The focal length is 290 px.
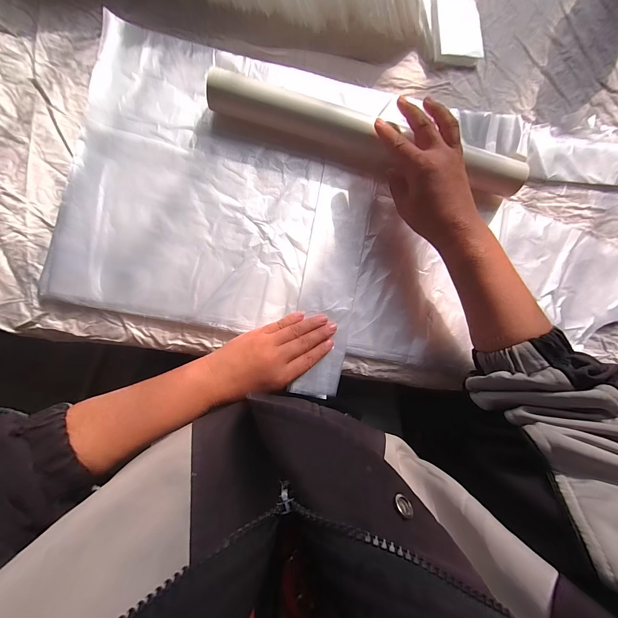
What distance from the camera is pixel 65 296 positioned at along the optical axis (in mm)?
296

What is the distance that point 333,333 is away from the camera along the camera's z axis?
1.049 feet

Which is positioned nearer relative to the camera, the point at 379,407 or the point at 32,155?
the point at 32,155

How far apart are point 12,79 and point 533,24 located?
25.28 inches

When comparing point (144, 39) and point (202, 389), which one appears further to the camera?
point (144, 39)

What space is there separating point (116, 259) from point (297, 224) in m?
0.20

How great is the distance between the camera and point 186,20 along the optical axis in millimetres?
335

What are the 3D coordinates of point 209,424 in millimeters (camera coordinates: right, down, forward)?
(-81, 94, 233)

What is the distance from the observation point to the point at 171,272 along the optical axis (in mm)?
312

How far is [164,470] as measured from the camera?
190mm

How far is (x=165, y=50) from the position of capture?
0.32m

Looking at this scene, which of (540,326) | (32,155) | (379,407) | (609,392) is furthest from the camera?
(379,407)

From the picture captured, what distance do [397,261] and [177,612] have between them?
331mm

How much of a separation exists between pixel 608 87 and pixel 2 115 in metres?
0.74

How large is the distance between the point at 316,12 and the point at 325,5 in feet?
0.04

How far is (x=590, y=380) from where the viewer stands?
21.5cm

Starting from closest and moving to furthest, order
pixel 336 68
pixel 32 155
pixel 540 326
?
pixel 540 326 < pixel 32 155 < pixel 336 68

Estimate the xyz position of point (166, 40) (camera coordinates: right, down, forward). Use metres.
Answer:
(-0.160, -0.302, 0.322)

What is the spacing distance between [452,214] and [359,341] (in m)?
0.16

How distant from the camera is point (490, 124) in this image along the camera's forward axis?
345mm

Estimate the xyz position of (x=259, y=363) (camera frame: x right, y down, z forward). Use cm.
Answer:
(-4.8, 5.3, 27.8)

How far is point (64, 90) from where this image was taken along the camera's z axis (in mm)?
310
